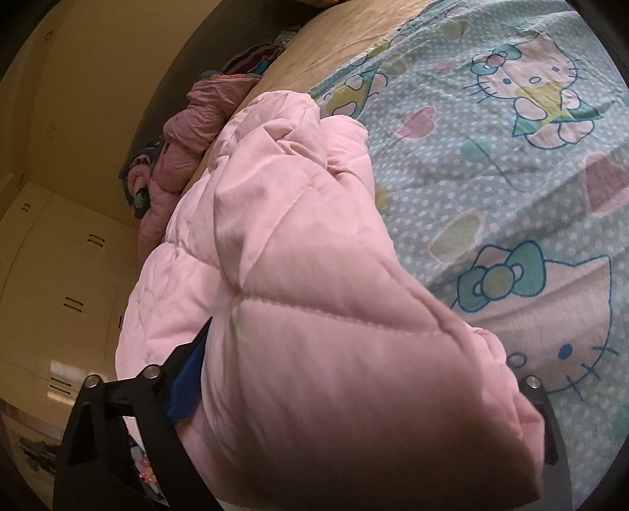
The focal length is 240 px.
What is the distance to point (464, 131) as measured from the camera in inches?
4.13

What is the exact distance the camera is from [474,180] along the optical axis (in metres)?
0.09

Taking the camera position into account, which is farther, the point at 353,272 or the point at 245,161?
the point at 245,161

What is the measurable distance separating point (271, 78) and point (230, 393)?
0.88m

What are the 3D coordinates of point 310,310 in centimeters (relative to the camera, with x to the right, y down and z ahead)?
(-0.1, 1.3, 6.2)

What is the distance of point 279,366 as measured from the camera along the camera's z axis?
2.26 inches

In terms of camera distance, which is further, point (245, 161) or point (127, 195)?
point (127, 195)

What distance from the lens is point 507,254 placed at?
7.4 centimetres

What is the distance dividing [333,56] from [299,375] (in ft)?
1.58

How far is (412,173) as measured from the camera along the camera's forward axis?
0.12 meters

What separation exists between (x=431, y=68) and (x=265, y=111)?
139 millimetres

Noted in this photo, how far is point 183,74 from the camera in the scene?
115.9 cm

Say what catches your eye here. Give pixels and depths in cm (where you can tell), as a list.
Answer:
- jacket (334, 334): 5.5 cm
- sheet (511, 157)

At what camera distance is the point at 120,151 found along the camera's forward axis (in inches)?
61.41

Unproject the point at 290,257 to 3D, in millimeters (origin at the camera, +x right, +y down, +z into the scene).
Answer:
(-6, 0, 68)

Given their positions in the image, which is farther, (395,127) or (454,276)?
(395,127)

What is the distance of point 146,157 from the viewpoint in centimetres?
119.1

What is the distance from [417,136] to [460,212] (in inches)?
2.64
